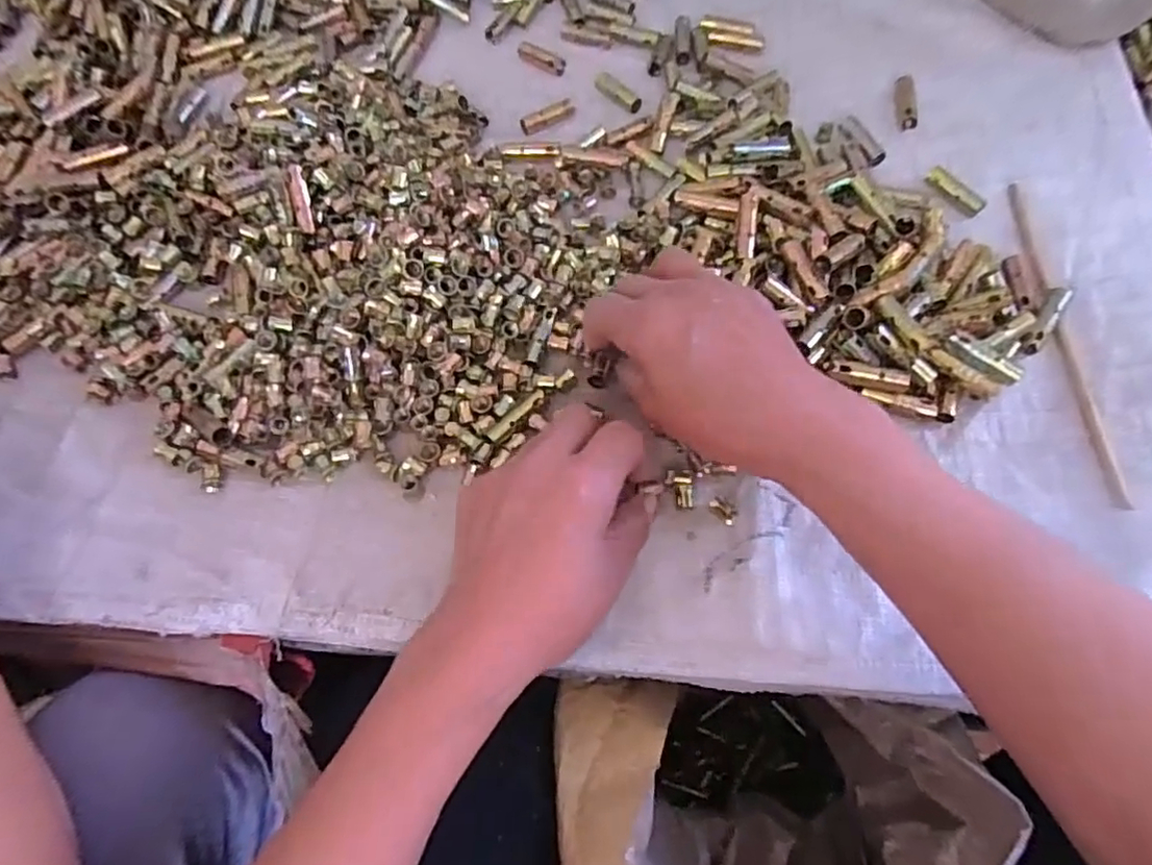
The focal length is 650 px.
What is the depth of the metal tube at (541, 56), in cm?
49.3
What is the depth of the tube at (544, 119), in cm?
46.5
